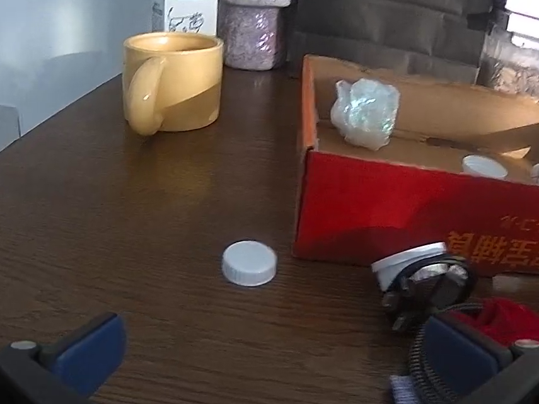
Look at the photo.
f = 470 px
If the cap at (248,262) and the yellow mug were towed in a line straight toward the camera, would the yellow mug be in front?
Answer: no
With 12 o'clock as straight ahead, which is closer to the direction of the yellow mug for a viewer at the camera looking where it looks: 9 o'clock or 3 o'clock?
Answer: 9 o'clock
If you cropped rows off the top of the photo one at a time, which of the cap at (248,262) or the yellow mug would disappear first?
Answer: the yellow mug
